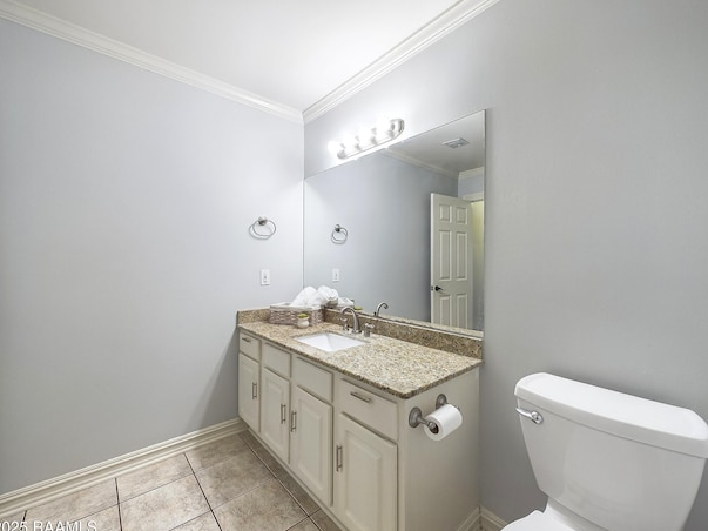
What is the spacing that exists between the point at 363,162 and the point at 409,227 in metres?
0.59

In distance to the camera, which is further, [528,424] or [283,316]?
[283,316]

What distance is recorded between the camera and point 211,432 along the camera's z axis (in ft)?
6.77

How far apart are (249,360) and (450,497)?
1384mm

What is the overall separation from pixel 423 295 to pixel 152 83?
206 centimetres

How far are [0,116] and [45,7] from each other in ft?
1.87

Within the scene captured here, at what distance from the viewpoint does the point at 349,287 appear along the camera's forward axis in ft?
7.34

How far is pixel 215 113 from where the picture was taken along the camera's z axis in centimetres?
211

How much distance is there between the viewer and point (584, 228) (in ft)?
3.72

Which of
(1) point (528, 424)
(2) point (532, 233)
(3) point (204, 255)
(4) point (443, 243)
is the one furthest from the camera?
(3) point (204, 255)

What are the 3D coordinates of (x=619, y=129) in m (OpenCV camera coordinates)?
(0.92, -0.47, 1.07)

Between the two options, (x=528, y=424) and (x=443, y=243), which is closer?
(x=528, y=424)

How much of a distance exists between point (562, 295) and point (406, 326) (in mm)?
790

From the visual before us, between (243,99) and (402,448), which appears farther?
(243,99)

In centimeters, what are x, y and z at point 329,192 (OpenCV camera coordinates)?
(-19, -56, 236)

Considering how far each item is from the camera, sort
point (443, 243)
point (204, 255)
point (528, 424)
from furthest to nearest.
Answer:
point (204, 255) → point (443, 243) → point (528, 424)

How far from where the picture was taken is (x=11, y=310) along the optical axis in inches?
58.1

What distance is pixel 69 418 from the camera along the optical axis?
1.61 meters

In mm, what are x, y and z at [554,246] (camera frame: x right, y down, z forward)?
(793, -75, 1205)

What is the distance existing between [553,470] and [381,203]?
5.19 feet

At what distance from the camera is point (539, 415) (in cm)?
101

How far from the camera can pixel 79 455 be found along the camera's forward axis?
1.63 m

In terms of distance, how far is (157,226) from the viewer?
188 cm
